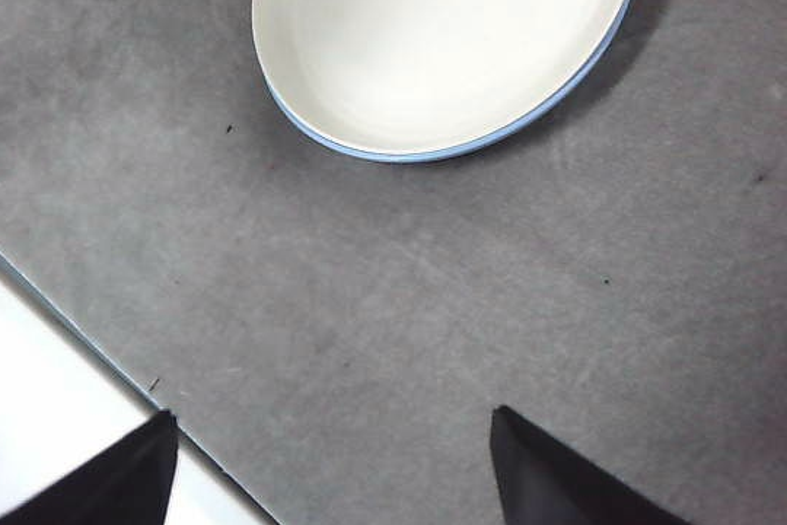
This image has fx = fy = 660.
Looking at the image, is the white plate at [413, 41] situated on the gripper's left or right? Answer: right
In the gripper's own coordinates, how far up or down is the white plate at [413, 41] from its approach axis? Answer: up by 0.059 m
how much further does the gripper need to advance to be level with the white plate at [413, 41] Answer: 0.282 m
